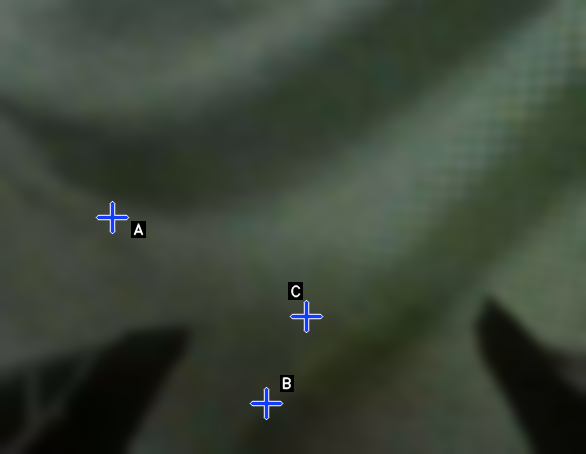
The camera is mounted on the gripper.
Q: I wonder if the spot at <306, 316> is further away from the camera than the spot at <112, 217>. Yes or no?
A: no
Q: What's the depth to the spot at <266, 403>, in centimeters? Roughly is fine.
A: 29 cm
